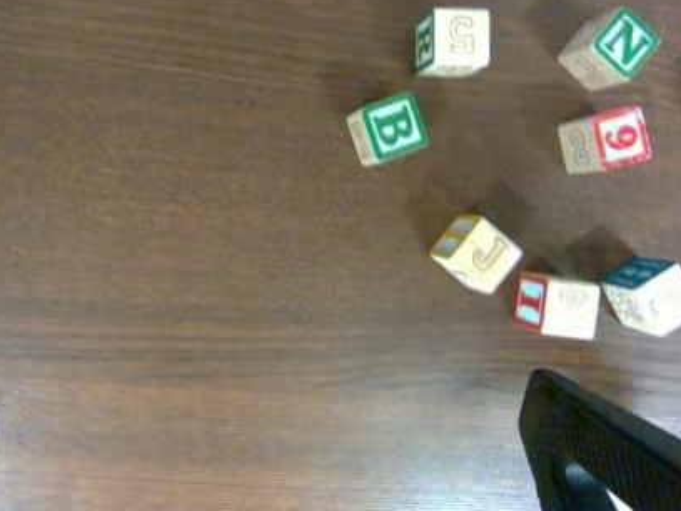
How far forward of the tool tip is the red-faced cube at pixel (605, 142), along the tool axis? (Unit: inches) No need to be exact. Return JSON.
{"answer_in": 8}
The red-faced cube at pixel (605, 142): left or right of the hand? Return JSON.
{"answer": "right"}
